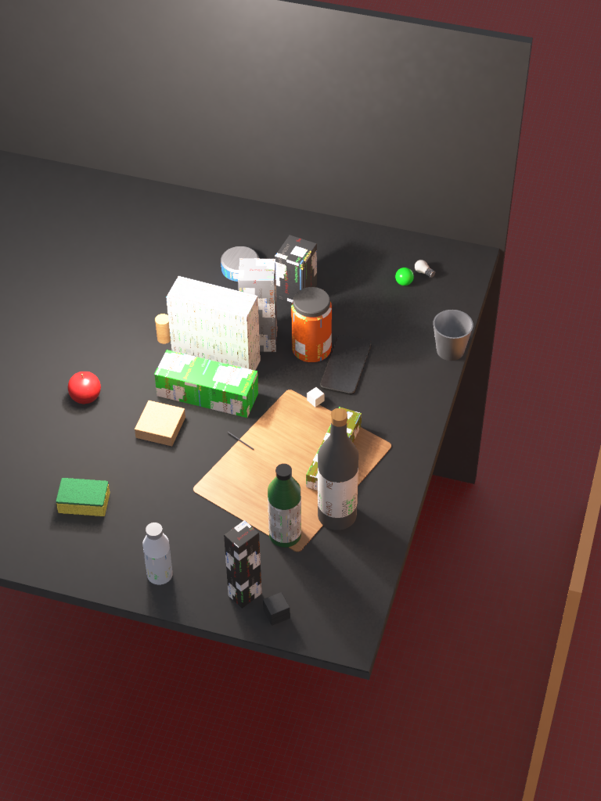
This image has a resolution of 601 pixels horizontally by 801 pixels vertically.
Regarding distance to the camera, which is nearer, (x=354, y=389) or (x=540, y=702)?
(x=354, y=389)

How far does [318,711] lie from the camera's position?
12.246 ft

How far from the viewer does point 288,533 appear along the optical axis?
295.1 centimetres

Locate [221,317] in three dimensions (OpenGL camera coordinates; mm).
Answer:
(-160, 167, -3144)

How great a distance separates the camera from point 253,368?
326.9 centimetres

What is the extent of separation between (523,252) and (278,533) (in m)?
2.070

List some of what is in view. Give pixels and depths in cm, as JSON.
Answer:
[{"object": "box", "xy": [160, 423], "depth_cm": 315.5}, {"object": "bottle", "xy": [337, 475], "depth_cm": 288.2}]

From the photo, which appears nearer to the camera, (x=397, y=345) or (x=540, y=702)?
(x=397, y=345)

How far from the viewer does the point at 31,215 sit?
3.605m

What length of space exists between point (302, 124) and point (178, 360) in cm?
61.9

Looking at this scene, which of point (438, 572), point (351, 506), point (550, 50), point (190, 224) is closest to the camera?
point (351, 506)

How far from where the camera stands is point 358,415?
3.146 meters

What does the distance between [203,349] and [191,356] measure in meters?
0.033

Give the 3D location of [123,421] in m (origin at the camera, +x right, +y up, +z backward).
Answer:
(-0.364, -0.043, -3.197)

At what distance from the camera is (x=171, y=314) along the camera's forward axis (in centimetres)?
319.0

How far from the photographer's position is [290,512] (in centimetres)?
290.5

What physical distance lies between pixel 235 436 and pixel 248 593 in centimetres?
40.0

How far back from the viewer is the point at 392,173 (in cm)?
345.1
